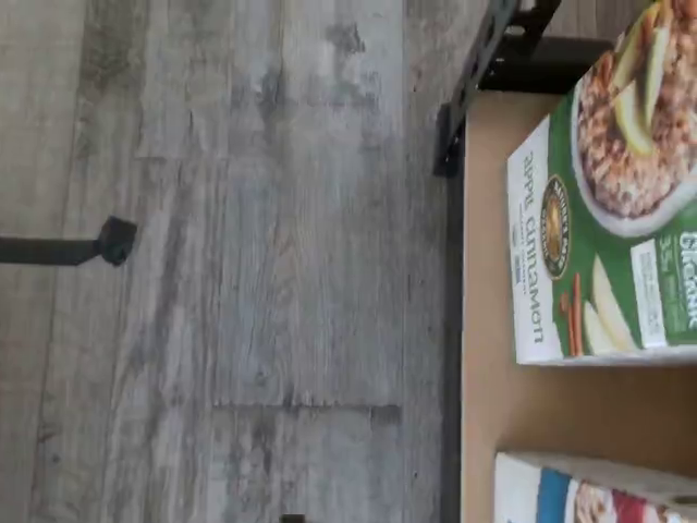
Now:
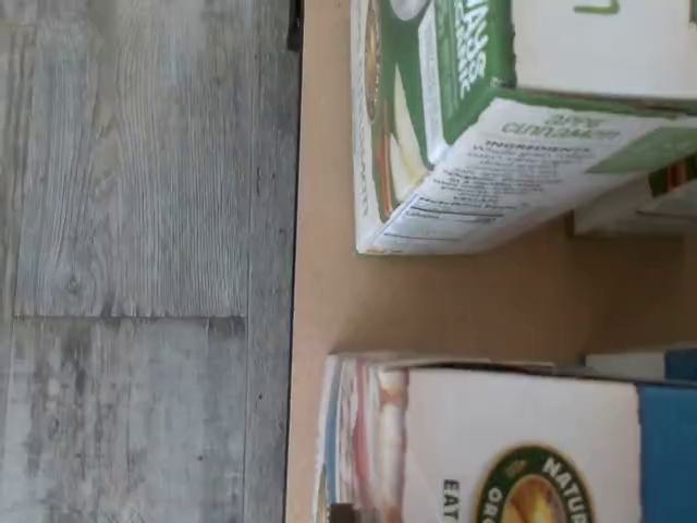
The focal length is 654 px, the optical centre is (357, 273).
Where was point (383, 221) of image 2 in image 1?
[567, 356]
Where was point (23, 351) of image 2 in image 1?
[221, 435]
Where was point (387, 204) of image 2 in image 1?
[575, 348]
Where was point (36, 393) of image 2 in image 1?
[231, 472]
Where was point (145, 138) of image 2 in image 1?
[316, 253]
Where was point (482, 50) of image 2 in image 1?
out of view
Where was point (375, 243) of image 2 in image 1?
[545, 363]
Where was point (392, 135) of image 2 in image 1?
[588, 303]
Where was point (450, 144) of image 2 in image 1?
[672, 345]
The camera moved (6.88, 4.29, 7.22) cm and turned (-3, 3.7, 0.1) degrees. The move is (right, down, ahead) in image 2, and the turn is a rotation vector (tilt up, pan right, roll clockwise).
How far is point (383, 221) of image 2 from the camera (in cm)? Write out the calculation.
Match in image 1: (567, 356)
Lens distortion: small
Corrected for the turn = (567, 356) rotated by (3, -3.7, -0.1) degrees = (520, 320)
Disparity in x = 520 − 383 = 137 px
Pixels from centre = 520 − 357 = 163 px
Depth = (focal length × move right − pixels from centre × move ahead) / disparity = (654 × 6.88 − 163 × 7.22) / 137 = (4499.52 − 1176.86) / 137 = 3322.66 / 137 = 24.3 cm
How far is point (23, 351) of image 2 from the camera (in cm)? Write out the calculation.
Match in image 1: (221, 435)
Lens distortion: small
Corrected for the turn = (221, 435) rotated by (3, -3.7, -0.1) degrees = (178, 402)
Disparity in x = 178 − 23 = 155 px
Pixels from centre = 178 − 357 = -179 px
Depth = (focal length × move right − pixels from centre × move ahead) / disparity = (654 × 6.88 − (-179) × 7.22) / 155 = (4499.52 − (-1292.38)) / 155 = 5791.9 / 155 = 37.4 cm
